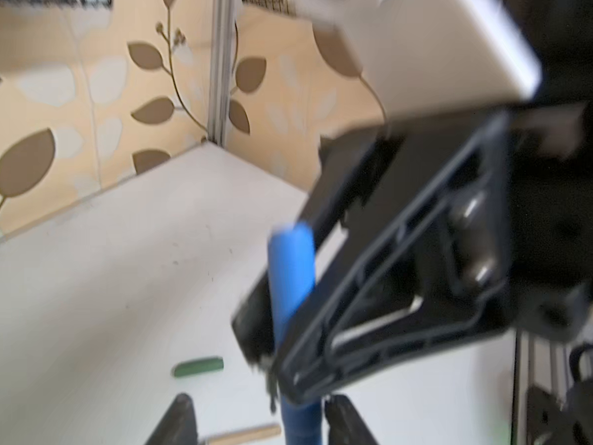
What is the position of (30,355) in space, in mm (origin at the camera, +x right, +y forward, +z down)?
(-311, 356, 145)

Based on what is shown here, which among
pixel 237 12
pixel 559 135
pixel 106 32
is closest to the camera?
pixel 559 135

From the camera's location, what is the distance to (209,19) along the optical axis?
27.00 inches

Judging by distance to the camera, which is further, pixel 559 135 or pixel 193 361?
pixel 193 361

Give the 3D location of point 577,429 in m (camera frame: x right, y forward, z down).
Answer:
(0.287, 0.371, 0.200)

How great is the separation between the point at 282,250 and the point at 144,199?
0.584 metres

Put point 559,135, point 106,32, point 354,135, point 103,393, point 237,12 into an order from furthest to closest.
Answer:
point 237,12, point 106,32, point 103,393, point 354,135, point 559,135

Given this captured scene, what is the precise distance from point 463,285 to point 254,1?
1.882ft

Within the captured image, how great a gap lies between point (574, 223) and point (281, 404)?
3.67 inches

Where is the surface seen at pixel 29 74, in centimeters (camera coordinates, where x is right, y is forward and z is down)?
(-37.7, 43.2, -19.6)

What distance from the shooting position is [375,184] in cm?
12.0

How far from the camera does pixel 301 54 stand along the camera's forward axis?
0.674m

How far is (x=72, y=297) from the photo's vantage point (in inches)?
16.54

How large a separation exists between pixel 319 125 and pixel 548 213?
648 millimetres

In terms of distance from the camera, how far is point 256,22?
69.0 centimetres

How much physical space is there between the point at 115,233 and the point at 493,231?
0.551 meters

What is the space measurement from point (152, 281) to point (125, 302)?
0.154ft

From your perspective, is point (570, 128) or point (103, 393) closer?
point (570, 128)

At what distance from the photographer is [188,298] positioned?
18.21 inches

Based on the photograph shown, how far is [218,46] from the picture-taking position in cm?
72.0

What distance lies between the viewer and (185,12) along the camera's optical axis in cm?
62.2

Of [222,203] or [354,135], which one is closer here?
[354,135]

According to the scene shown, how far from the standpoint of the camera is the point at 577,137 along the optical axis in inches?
3.69
